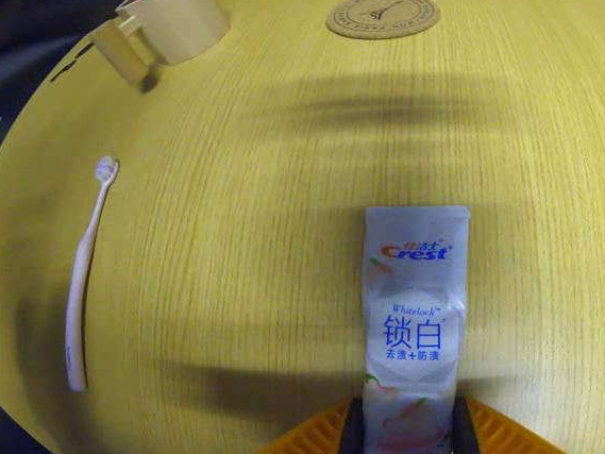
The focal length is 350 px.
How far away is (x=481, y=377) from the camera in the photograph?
117 mm

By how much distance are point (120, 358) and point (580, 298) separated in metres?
0.257

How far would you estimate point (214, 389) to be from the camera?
0.153 m

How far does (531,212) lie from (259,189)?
0.140 m

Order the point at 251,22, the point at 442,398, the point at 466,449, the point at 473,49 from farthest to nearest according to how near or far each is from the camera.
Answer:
the point at 251,22 → the point at 473,49 → the point at 442,398 → the point at 466,449

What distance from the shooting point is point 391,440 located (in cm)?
10.4

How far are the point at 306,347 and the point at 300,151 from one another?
0.377 ft

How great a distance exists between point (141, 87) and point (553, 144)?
1.093 feet

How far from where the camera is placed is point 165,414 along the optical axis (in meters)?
0.156

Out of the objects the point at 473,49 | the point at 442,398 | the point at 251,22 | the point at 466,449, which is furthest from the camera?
the point at 251,22

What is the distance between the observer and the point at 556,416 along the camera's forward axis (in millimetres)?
98

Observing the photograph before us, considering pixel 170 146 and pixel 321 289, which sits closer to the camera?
pixel 321 289

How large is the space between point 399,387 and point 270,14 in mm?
342

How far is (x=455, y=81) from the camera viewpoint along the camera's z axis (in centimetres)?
17.8

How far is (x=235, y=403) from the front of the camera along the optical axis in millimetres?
147

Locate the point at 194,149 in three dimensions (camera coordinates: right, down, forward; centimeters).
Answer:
(-7.4, -5.7, 21.3)

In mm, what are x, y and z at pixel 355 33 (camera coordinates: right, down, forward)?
(26, -165, 218)

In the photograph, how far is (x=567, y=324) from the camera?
112 mm

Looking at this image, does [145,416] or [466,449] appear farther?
[145,416]

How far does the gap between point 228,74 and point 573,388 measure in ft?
1.022

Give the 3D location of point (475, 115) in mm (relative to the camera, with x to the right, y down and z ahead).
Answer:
(92, -74, 165)

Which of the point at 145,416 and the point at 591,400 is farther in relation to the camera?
the point at 145,416

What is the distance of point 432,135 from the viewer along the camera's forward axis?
16.7 centimetres
